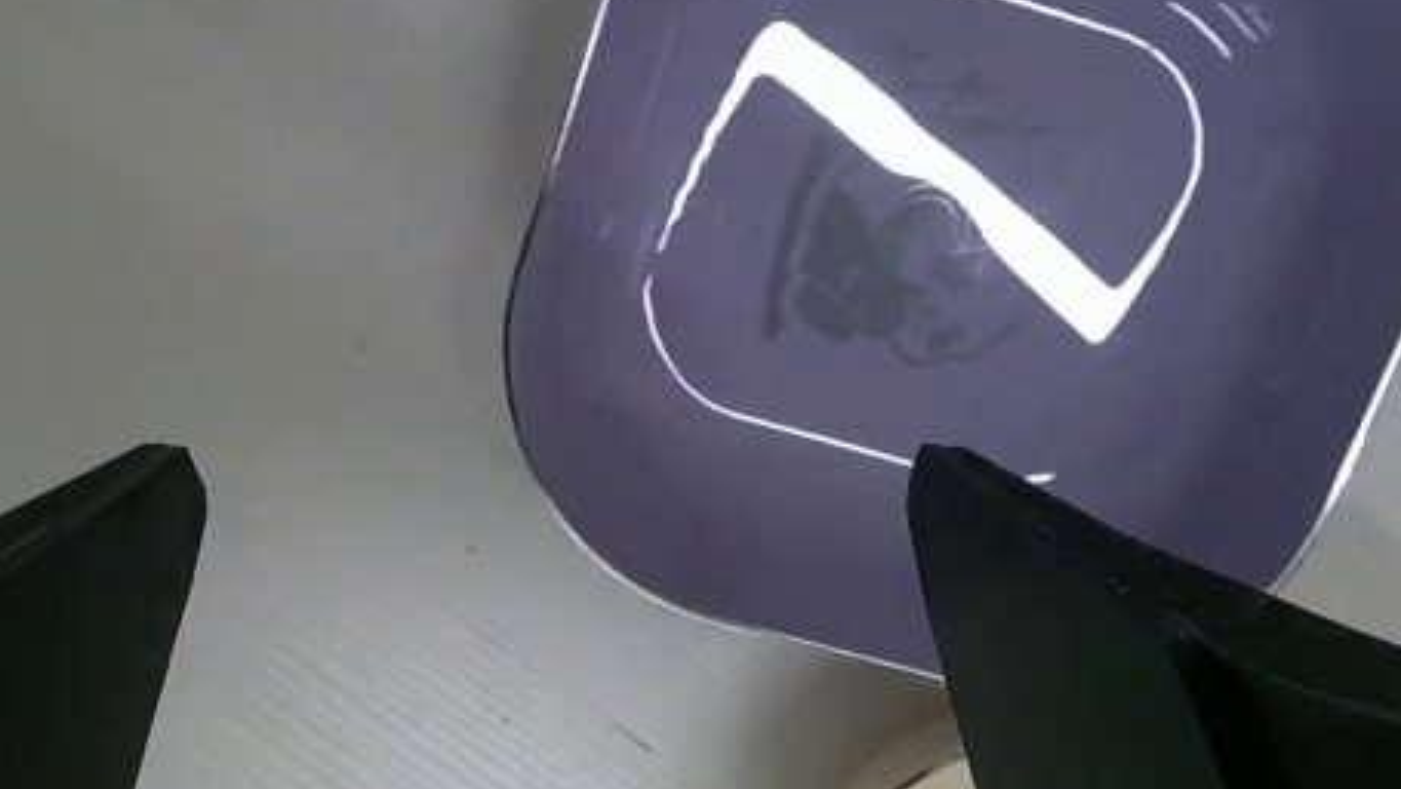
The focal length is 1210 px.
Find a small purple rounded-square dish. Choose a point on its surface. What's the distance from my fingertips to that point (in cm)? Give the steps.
Where the fingertips would meet: at (549, 472), depth ≈ 14.9 cm
Small purple rounded-square dish: at (1005, 171), depth ≈ 22.1 cm
Ahead = object depth - fingertip depth = 22.1 - 14.9 = 7.2 cm
Right of the fingertips ≈ 8.1 cm
Down from the fingertips ≈ -4.7 cm
Distance = sqrt(ahead^2 + right^2 + down^2) = sqrt(7.2^2 + 8.1^2 + (-4.7)^2) = 11.8 cm
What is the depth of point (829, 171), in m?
0.220
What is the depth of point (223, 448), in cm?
22.7
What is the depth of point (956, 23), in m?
0.214
